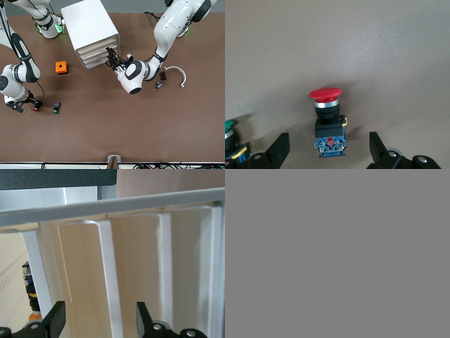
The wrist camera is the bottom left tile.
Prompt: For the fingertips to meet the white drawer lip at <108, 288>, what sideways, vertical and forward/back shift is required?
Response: right 0.8 cm, then up 2.4 cm, then forward 0.6 cm

